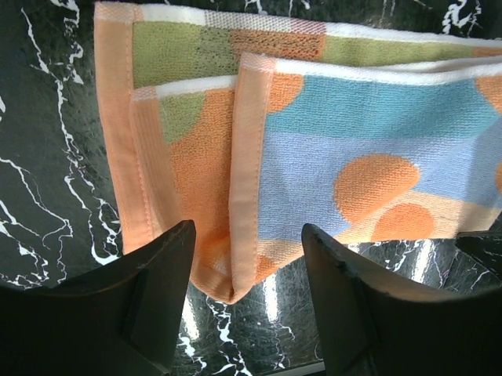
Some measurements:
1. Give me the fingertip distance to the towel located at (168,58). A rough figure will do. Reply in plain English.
Distance from the fingertips to the towel located at (168,58): 9 centimetres.
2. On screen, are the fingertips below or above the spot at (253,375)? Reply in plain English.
In the photo, the fingertips are above the spot at (253,375).
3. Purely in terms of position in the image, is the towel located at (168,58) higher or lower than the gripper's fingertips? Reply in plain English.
The towel located at (168,58) is higher in the image.
